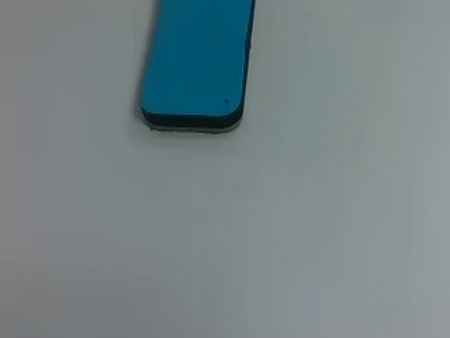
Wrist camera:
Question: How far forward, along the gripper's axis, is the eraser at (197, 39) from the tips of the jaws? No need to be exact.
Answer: 31 cm

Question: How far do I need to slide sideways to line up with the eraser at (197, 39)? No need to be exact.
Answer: left by 4 cm

